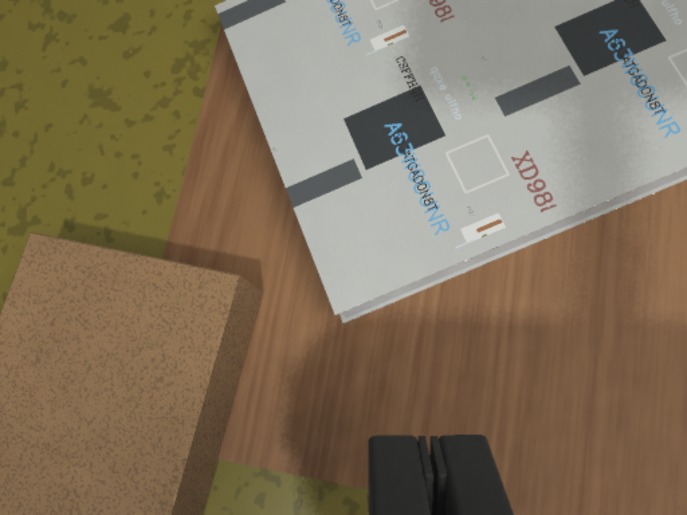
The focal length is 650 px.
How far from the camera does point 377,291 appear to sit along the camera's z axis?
0.268 meters

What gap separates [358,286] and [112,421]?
11.2 centimetres

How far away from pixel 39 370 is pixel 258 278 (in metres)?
0.099

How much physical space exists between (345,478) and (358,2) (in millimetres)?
217

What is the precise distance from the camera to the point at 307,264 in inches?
11.73

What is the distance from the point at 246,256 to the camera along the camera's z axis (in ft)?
0.998

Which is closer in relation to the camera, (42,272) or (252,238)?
(42,272)

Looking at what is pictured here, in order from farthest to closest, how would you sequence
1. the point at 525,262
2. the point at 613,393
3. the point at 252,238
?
the point at 252,238
the point at 525,262
the point at 613,393

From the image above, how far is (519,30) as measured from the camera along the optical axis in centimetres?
29.0

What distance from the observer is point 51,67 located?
0.356m

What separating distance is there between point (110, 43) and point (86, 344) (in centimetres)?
17.7

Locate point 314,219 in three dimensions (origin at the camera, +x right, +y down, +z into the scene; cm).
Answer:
(-1.3, -1.7, 28.1)

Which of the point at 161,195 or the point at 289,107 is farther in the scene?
the point at 161,195

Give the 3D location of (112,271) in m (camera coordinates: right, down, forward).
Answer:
(-0.098, 0.006, 0.274)

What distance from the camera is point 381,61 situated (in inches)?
11.70

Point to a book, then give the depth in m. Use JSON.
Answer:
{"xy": [458, 125], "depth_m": 0.282}

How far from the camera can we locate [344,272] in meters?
0.273

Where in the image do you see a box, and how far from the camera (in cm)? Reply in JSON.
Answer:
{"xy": [116, 380], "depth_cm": 26.0}

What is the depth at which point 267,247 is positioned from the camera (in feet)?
0.996
